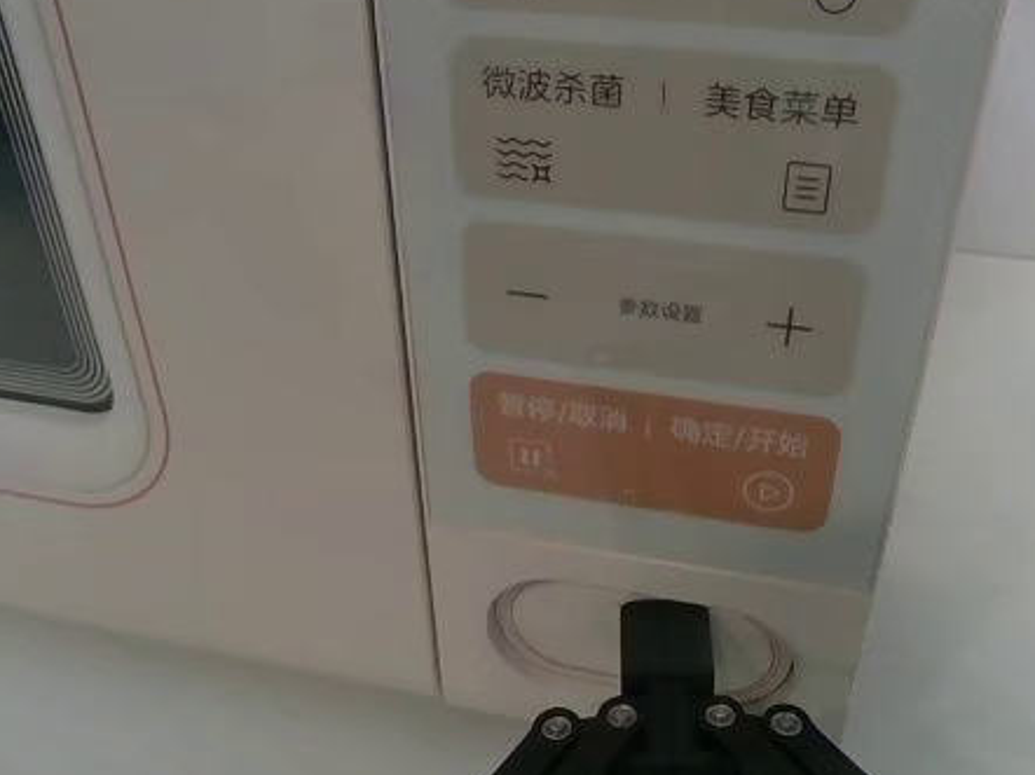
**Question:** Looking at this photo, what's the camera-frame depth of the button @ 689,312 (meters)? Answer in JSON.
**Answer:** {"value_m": 0.135}

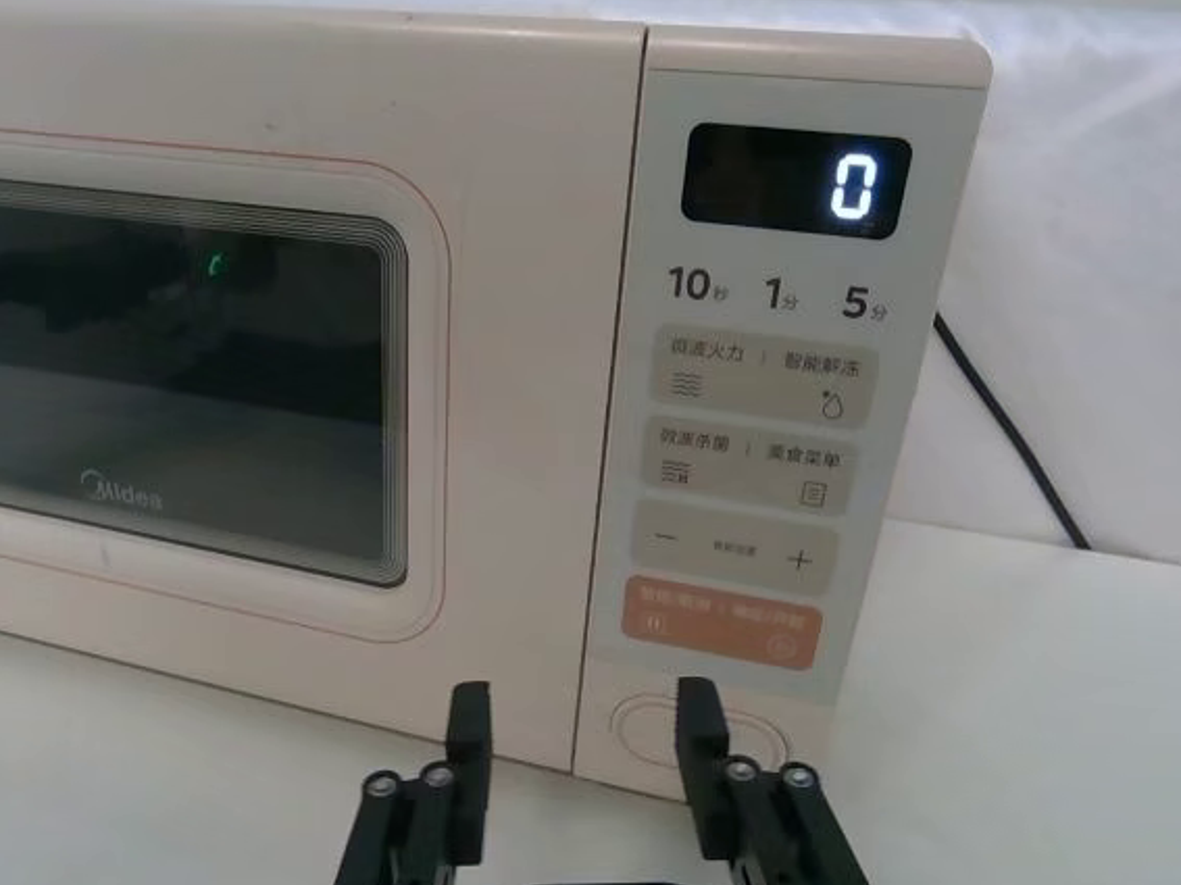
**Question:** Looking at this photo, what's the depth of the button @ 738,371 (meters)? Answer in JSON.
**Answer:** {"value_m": 0.224}

